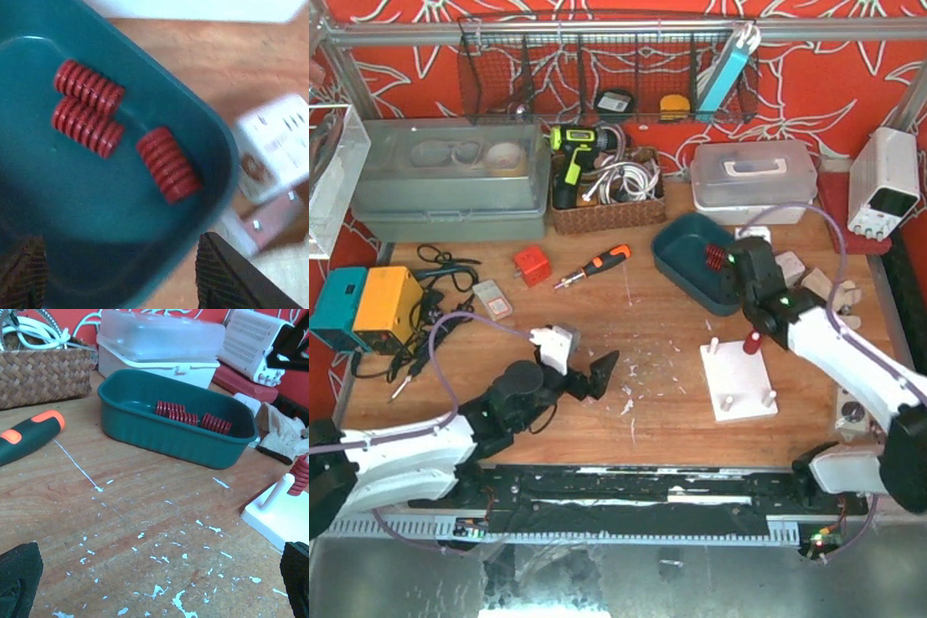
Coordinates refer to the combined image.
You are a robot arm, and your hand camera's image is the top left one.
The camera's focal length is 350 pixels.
The small white box at (287, 147) sits eighteen centimetres from the gripper's fingertips.
